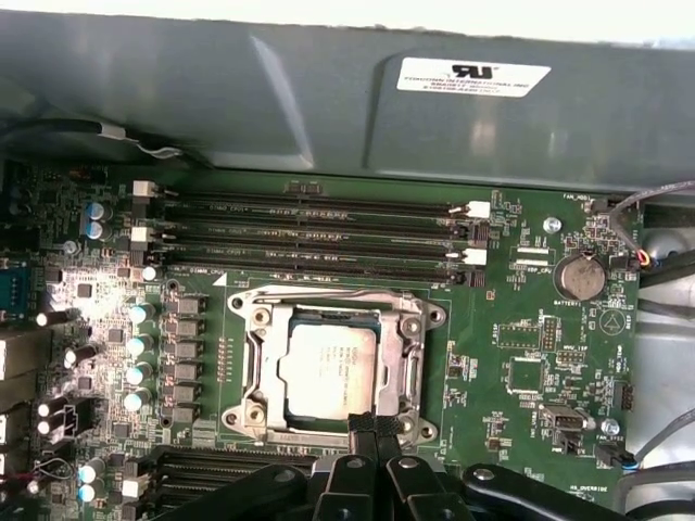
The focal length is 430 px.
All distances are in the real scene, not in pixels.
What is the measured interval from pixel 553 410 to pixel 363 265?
0.363 ft

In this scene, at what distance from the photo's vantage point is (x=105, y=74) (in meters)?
0.111

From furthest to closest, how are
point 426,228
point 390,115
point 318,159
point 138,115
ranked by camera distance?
point 426,228 > point 318,159 > point 138,115 > point 390,115

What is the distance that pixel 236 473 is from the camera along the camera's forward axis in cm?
20.1

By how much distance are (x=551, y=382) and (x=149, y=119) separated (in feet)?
0.673

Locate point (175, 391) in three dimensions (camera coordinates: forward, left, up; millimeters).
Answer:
(199, 80, -59)

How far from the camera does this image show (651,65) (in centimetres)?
8.3

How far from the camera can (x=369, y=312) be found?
0.198m

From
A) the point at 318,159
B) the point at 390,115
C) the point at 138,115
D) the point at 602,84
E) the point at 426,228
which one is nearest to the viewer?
the point at 602,84

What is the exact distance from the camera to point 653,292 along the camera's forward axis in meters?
0.219

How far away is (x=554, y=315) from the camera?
0.668 ft

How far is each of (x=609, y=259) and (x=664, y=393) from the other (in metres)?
0.079

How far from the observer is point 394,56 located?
0.281 feet

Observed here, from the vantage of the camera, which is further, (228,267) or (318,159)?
(228,267)

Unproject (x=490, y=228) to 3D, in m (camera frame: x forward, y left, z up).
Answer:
(0.203, -0.068, 0.018)

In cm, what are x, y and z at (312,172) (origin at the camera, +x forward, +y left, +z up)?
(20.3, 1.7, 4.4)

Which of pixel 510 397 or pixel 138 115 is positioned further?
pixel 510 397

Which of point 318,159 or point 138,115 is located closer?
point 138,115

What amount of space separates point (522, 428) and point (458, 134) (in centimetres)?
14.7

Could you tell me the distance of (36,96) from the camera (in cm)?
13.0

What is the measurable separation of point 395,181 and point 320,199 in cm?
3.6

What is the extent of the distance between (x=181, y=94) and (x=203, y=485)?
0.570 feet

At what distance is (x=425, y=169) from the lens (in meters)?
0.188
